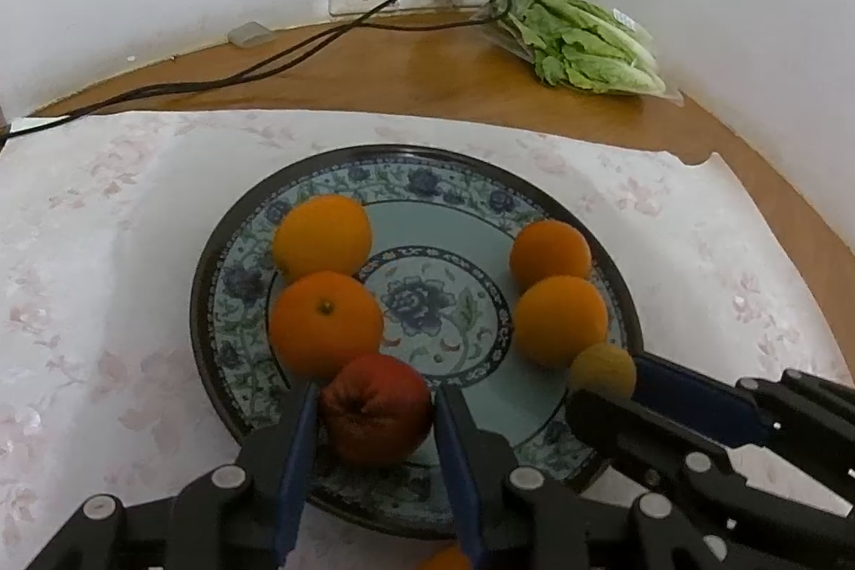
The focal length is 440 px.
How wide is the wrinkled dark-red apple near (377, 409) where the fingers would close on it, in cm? To grasp the wrinkled dark-red apple near (377, 409), the gripper must open about 3.2 cm.
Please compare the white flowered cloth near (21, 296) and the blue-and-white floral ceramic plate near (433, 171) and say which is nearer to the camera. Between the white flowered cloth near (21, 296) and the blue-and-white floral ceramic plate near (433, 171), the one more in the foreground is the white flowered cloth.
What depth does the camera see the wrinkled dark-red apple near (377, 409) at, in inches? Along the camera's viewing axis, the wrinkled dark-red apple near (377, 409) is 4.2 in out.
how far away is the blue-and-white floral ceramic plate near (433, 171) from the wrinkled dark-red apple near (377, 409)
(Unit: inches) The 3D distance between the wrinkled dark-red apple near (377, 409) and the blue-and-white floral ceramic plate near (433, 171) comes to 5.5 in.
